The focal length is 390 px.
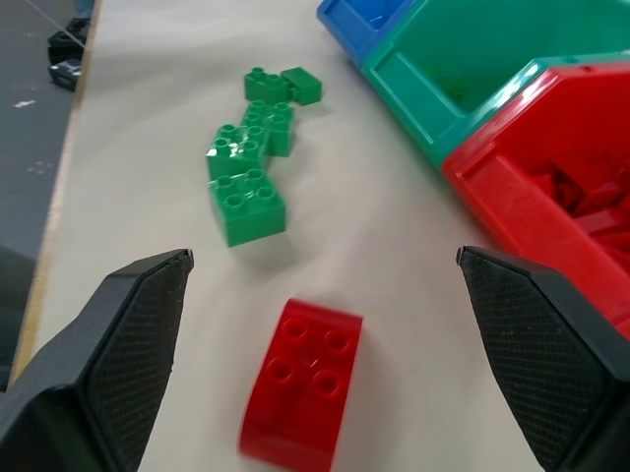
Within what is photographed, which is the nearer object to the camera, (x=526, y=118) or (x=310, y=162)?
(x=526, y=118)

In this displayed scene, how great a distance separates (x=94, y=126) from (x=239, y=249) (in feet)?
0.484

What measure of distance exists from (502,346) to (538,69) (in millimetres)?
162

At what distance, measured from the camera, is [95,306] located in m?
0.068

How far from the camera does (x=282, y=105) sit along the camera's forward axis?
256 mm

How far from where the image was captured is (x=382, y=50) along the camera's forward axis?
0.271m

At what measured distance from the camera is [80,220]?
0.200 metres

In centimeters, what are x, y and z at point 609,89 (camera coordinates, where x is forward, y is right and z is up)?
(18.9, 14.7, 7.1)

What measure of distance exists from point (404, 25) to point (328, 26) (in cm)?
9.3

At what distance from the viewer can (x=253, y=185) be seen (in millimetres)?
198

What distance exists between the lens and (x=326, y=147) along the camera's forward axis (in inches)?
10.23

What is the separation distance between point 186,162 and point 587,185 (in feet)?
0.734

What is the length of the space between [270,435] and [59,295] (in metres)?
0.116

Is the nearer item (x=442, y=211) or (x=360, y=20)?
(x=442, y=211)

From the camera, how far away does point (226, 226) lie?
18.5cm

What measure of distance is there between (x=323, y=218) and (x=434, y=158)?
7.3 cm

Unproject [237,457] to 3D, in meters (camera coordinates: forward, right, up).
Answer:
(0.127, -0.024, -0.073)

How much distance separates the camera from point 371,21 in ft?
1.177

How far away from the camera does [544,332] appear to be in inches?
2.71

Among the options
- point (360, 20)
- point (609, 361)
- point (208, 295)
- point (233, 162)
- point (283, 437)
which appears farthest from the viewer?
point (360, 20)

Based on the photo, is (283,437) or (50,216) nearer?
(283,437)

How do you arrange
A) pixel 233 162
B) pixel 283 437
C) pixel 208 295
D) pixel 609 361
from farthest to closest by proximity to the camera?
pixel 233 162, pixel 208 295, pixel 283 437, pixel 609 361

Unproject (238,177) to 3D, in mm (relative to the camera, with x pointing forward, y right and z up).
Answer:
(202, -37, 30)
